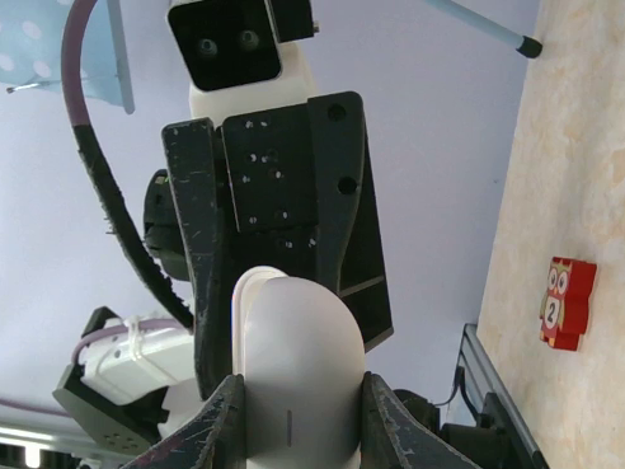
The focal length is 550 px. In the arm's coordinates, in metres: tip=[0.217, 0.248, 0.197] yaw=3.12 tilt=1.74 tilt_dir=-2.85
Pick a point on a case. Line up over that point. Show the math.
Case: at (300, 383)
Where the gripper would land: right of the picture
Error right in the picture ≈ -0.006 m
Error up in the picture ≈ -0.022 m
Picture right, in the arm's axes = (cos(yaw), sin(yaw)) = (cos(3.12), sin(3.12)) = (-1.000, 0.022)
Picture up, in the arm's axes = (-sin(yaw), cos(yaw)) = (-0.022, -1.000)
Move = error right · picture right + error up · picture up = -0.006 · (-1.000, 0.022) + (-0.022) · (-0.022, -1.000) = (0.006, 0.022) m
Target = tip + move = (0.217, 0.248) + (0.006, 0.022) = (0.223, 0.270) m
Length of the move = √(0.006² + 0.022²) = 0.023 m
Lined up before the move (within 0.02 m)? 0.023 ≥ 0.02, so no
